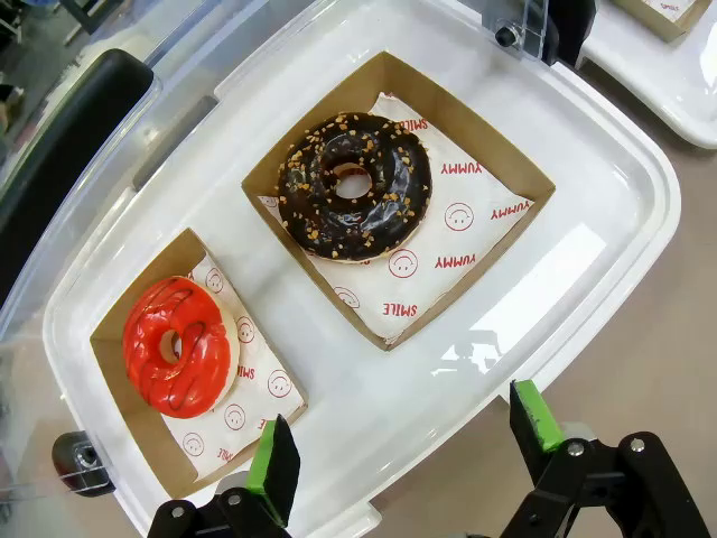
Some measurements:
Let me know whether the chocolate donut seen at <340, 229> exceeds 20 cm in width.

No.

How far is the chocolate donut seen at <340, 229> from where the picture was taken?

22.6 cm.

